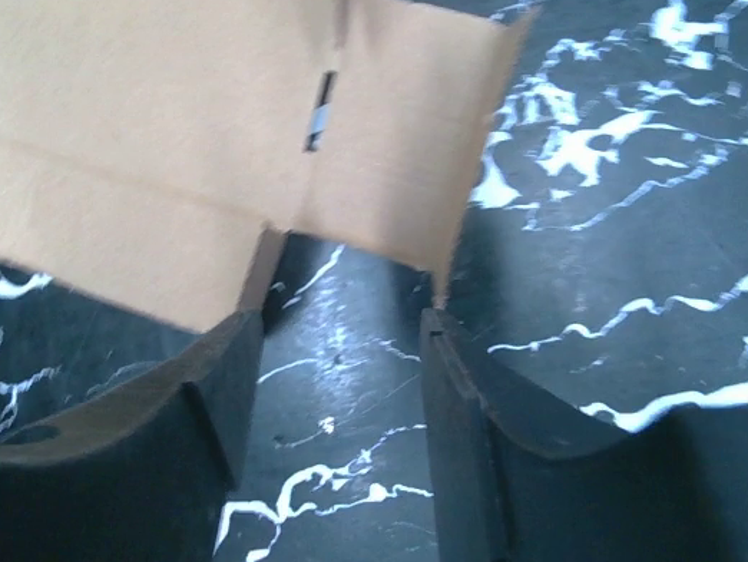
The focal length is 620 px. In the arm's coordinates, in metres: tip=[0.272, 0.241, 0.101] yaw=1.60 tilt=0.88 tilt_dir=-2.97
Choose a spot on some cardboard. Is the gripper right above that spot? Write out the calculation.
Cardboard: pixel (70, 52)
Spot straight below the gripper: (385, 294)
Gap right in the picture ≈ -0.128 m
Gap up in the picture ≈ 0.098 m
Picture right, in the arm's axes = (cos(yaw), sin(yaw)) = (cos(1.60), sin(1.60)) = (-0.029, 1.000)
Picture up, in the arm's axes = (-sin(yaw), cos(yaw)) = (-1.000, -0.029)
Move = gap right * picture right + gap up * picture up = -0.128 * (-0.029, 1.000) + 0.098 * (-1.000, -0.029) = (-0.094, -0.131) m
New position = tip + move = (0.272, 0.241) + (-0.094, -0.131) = (0.178, 0.110) m
Distance to move = sqrt((-0.094)^2 + (-0.131)^2) = 0.161 m
Lined up (within 0.02 m)? 0.161 >= 0.02, so no
